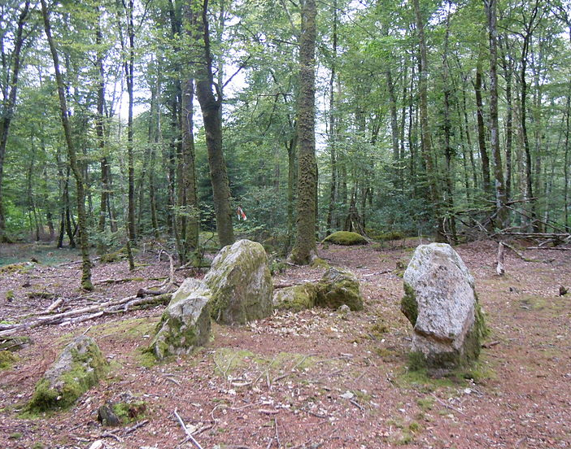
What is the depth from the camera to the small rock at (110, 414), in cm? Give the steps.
Edges: (108, 402), (108, 426)
Physical span parallel to the image plane ≈ 19.4 cm
Span in pixels = 426 - 402 = 24 px
Focal length ≈ 340 px
Depth = focal length · physical span / span in pixels = 340 · 19.4 / 24 = 274.8 cm
